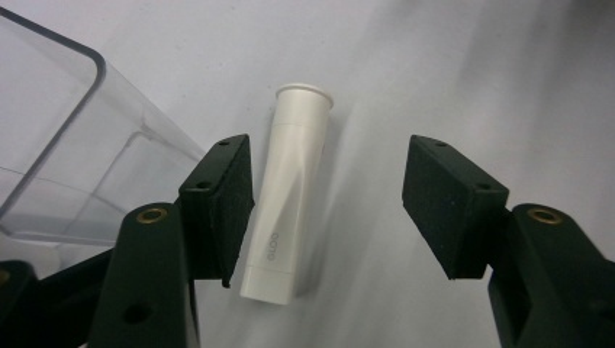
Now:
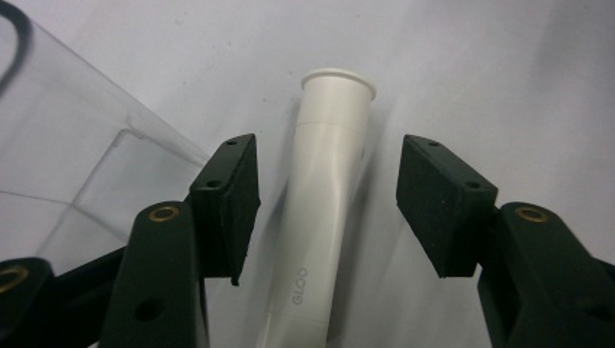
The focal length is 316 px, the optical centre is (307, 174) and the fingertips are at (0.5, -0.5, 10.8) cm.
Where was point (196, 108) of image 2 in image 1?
[194, 114]
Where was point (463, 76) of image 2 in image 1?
[405, 88]
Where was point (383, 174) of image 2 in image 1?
[341, 166]
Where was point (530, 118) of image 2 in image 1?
[456, 120]
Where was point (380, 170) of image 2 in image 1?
[338, 162]
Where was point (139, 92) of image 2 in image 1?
[150, 101]
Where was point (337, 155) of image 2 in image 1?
[301, 149]
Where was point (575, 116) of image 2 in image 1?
[490, 118]
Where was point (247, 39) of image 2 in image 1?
[234, 60]
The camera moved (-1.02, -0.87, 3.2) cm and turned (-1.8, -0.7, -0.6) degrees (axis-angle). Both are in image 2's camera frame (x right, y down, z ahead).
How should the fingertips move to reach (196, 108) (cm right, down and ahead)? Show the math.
Match in image 1: (194, 114)
Lens distortion: small
With the camera's turn undone = (194, 114) rotated by (1.8, 0.7, 0.6) degrees = (198, 103)
Parallax in y = 103 − 108 = -5 px, too small to triangulate
Depth by eye ≈ 13.4 cm
Right of the camera = (x − centre x) × depth / focal length = (196 − 307) × 13.4 / 316 = -4.7 cm
Down from the camera = (y − centre y) × depth / focal length = (108 − 174) × 13.4 / 316 = -2.8 cm
Offset = (right, down, depth) − fingertips = (-4.7, -2.8, 13.4) − (0.5, -0.5, 10.8) = (-5.2, -2.3, 2.6) cm
Between the fingers? no
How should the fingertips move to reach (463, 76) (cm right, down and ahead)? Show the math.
Match in image 1: (405, 88)
Lens distortion: small
With the camera's turn undone = (405, 88) rotated by (1.8, 0.7, 0.6) degrees = (411, 78)
Parallax in x = 411 − 463 = -52 px
Pixels from centre = 411 − 307 = 104 px
Depth = (focal length × move right − pixels from centre × move ahead) / parallax = (316 × (-1.02) − 104 × 3.2) / (-52) = (-322.32 − 332.8) / (-52) = -655.12 / (-52) = 12.6 cm
Right of the camera = (x − centre x) × depth / focal length = (463 − 307) × 12.6 / 316 = 6.2 cm
Down from the camera = (y − centre y) × depth / focal length = (76 − 174) × 12.6 / 316 = -3.9 cm
Offset = (right, down, depth) − fingertips = (6.2, -3.9, 12.6) − (0.5, -0.5, 10.8) = (5.7, -3.4, 1.8) cm
Between the fingers? no
